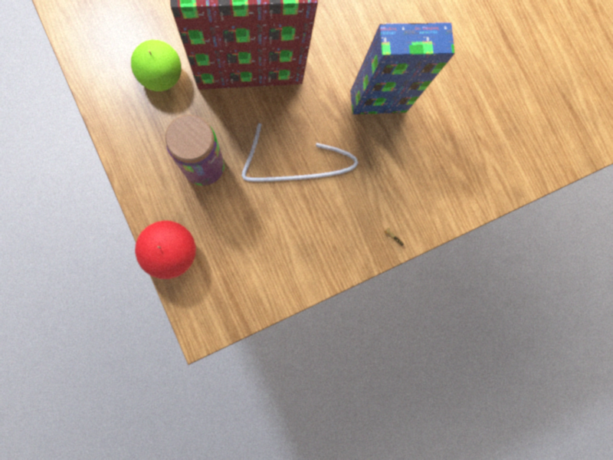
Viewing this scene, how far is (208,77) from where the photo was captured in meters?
0.693

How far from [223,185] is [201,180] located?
48 mm

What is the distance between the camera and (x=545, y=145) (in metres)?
0.774

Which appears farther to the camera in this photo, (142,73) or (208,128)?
(142,73)

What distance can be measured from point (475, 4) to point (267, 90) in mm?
395

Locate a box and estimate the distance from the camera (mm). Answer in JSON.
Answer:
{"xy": [245, 41], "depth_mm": 600}

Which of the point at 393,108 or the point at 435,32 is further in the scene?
the point at 393,108

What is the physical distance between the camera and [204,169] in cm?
62.3

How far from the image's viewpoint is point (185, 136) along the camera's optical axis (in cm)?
57.7

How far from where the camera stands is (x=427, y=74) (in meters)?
0.620

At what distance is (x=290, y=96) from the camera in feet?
2.439

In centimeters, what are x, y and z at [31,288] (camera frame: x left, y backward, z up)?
(91.3, -152.3, -19.5)

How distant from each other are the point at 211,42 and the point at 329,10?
0.874ft

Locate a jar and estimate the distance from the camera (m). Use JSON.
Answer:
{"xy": [195, 149], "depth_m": 0.577}

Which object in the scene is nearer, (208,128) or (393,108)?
(208,128)

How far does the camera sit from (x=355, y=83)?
2.343 feet

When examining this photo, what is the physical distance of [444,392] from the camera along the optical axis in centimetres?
160.6

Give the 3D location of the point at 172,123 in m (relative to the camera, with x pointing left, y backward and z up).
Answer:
(0.169, -0.578, 0.135)

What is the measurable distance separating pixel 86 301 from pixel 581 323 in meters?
1.757
